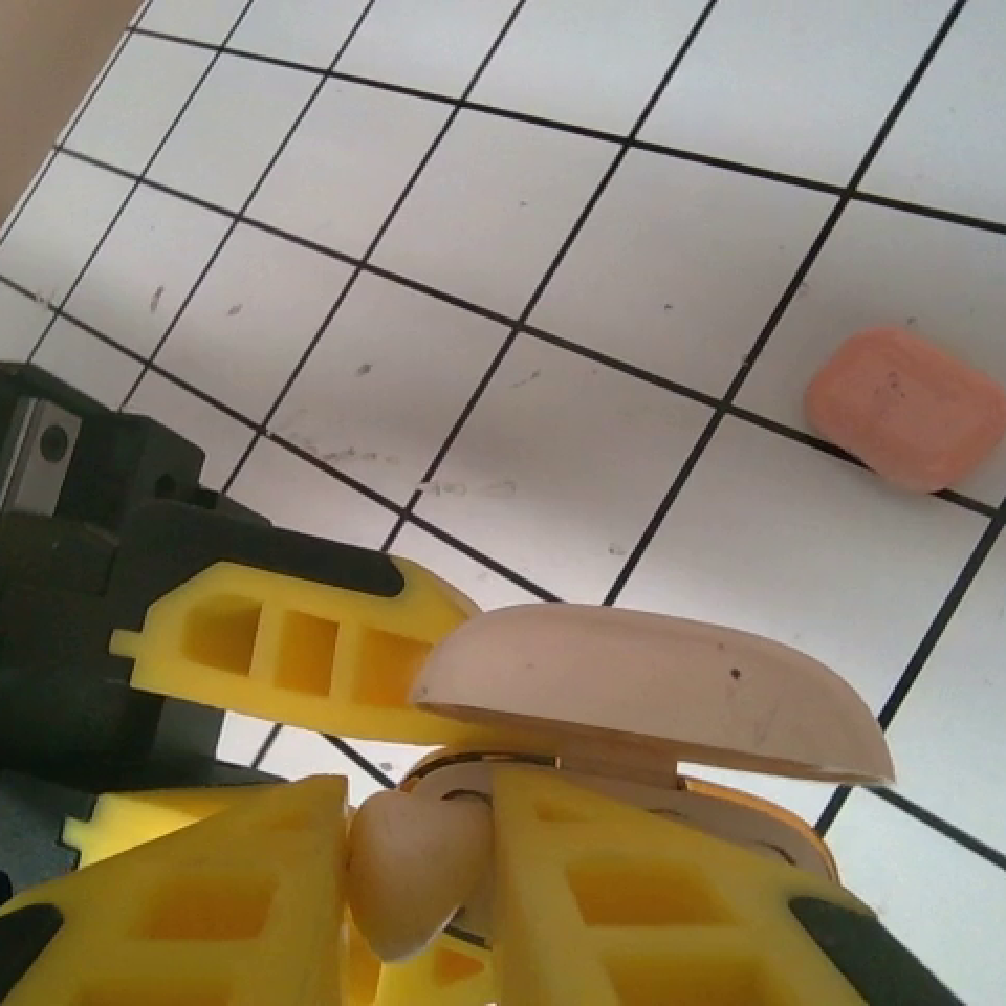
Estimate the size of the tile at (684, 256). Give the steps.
True span ~ 9.4 cm
Opposite edges: (625, 360), (733, 173)
Span in the image = sqrt((733 - 625)**2 + (360 - 173)**2) = 216 px
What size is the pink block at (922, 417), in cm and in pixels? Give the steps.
True span ~ 5.8 cm
Opposite edges: (833, 357), (982, 458)
Span in the image = sqrt((982 - 833)**2 + (458 - 357)**2) = 180 px
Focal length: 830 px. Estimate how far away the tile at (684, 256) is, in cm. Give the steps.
Distance = focal length * true span / span in the image = 830 * 9.4 / 216 = 36.1 cm
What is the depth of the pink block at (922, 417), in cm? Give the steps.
Distance = focal length * true span / span in the image = 830 * 5.8 / 180 = 26.7 cm
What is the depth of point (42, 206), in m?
0.57
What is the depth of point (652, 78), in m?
0.38
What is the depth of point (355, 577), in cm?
11.3
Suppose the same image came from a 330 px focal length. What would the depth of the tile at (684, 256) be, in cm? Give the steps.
Distance = focal length * true span / span in the image = 330 * 9.4 / 216 = 14.4 cm
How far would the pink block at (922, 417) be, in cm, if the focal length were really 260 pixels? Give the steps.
Distance = focal length * true span / span in the image = 260 * 5.8 / 180 = 8.4 cm
